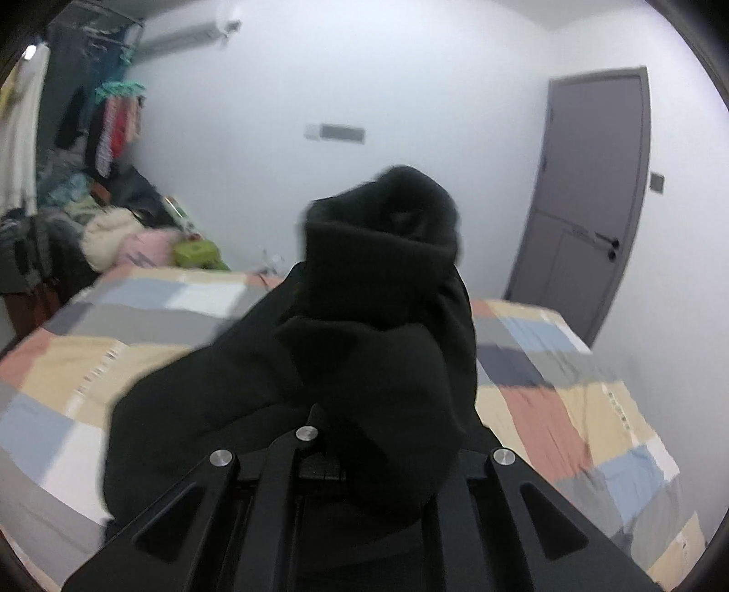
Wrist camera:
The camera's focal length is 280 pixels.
Operator: From where this photo was taken, how far away is the spot at 450,441? Round it.
Robot: 7 cm
Operator: From where this photo was taken, how far away is the spot at 187,142? Round it.
Robot: 132 cm
Operator: From where this photo was taken, how far away is the spot at 356,168? Round it.
Robot: 153 cm
